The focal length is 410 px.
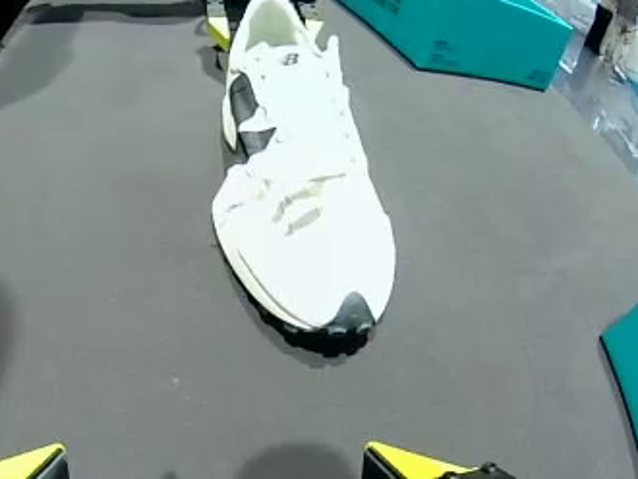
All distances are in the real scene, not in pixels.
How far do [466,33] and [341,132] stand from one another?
1.311 ft

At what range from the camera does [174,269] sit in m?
0.27

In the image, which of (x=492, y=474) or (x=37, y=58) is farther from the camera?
(x=37, y=58)

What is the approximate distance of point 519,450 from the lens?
228 mm

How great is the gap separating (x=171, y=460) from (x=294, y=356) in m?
0.10

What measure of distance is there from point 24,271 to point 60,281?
3.5cm

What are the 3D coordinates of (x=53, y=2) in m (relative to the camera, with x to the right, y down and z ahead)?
(-0.514, -0.548, 0.642)

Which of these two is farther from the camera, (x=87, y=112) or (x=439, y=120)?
(x=439, y=120)

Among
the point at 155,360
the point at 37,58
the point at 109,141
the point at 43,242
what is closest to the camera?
the point at 155,360

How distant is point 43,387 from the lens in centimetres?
19.3

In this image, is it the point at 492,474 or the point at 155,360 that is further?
the point at 155,360

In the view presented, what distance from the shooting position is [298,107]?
257mm

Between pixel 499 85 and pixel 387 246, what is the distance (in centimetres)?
50.2

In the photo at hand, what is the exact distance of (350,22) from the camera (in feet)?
2.08

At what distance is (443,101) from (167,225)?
384mm

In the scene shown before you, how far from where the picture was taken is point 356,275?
0.705 ft

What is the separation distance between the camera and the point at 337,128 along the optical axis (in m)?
0.26

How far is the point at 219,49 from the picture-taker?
492mm

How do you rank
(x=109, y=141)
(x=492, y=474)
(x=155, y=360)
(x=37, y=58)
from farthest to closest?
(x=37, y=58)
(x=109, y=141)
(x=155, y=360)
(x=492, y=474)

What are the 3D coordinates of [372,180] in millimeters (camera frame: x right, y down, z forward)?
(48, -52, 360)

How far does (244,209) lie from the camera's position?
25.0 centimetres

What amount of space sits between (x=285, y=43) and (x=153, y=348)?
0.910 ft

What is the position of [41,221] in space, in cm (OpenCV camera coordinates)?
(-21.6, -2.2, 27.2)
